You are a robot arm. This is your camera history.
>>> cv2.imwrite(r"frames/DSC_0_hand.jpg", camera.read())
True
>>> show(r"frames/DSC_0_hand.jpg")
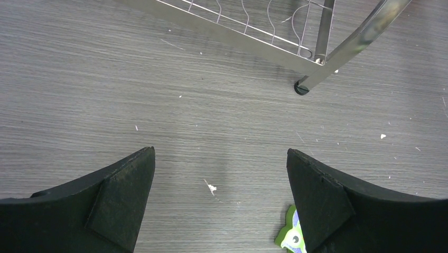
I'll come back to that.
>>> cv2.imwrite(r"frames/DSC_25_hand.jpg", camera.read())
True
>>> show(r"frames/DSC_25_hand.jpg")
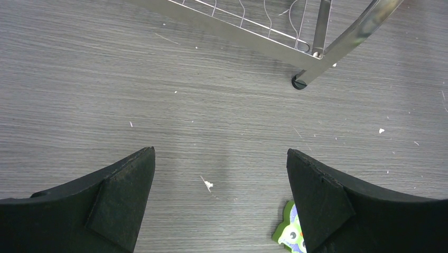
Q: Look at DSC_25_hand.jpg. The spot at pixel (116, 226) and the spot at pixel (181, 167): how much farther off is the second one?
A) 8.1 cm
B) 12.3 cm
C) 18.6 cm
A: C)
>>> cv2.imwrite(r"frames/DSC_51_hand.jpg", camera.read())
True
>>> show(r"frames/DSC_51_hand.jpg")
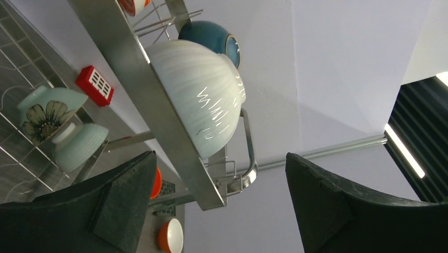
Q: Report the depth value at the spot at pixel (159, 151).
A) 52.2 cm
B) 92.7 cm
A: B)
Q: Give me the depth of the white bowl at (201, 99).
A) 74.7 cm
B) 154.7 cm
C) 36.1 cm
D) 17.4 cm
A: D)
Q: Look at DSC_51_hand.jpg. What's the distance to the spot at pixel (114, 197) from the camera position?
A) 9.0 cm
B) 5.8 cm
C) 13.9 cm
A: A)
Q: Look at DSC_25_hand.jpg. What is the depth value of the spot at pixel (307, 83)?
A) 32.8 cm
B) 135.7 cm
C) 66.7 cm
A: A)
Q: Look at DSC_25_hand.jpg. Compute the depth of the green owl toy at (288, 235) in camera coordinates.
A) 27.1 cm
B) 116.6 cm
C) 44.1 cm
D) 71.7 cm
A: A)
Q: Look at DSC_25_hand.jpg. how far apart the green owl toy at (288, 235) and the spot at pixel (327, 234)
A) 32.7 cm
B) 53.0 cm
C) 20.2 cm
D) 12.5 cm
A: C)
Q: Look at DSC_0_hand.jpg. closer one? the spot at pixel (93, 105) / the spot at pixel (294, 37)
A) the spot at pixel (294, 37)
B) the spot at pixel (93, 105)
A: B)
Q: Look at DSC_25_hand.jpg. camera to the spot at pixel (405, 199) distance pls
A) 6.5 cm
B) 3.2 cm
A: A)
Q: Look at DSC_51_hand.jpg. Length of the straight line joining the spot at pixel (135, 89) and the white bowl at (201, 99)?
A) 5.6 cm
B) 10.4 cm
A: A)
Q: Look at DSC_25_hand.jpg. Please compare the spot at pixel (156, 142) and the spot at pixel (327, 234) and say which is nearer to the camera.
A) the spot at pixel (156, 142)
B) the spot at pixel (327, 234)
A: B)
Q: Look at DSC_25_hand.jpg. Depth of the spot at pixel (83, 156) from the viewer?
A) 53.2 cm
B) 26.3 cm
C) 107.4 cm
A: B)
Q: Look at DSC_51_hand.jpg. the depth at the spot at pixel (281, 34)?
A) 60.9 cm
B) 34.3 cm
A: A)
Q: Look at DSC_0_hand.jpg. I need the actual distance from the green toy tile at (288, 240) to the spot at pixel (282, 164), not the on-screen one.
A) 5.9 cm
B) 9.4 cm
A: B)
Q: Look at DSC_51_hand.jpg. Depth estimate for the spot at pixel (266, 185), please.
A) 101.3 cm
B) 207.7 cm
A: A)
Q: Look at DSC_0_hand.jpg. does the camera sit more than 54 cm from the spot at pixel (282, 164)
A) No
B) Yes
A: A)
